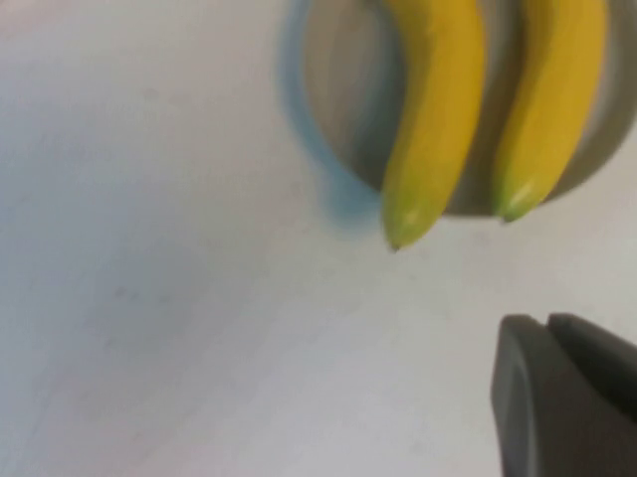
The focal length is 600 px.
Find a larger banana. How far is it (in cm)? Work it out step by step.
Location: (564, 29)
Edge pixels: (515, 103), (587, 116)
Size in pixels = √((587 − 515)² + (116 − 103)²) = 73 px
Physical size ≈ 3.4 cm
Distance = focal length × physical size ÷ size in pixels = 600 × 3.4 ÷ 73 = 27.9 cm
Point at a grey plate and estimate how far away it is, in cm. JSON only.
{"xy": [352, 62], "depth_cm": 34.2}
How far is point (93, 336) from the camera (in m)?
0.32
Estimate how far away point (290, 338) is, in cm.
31.5
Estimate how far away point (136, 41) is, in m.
0.36
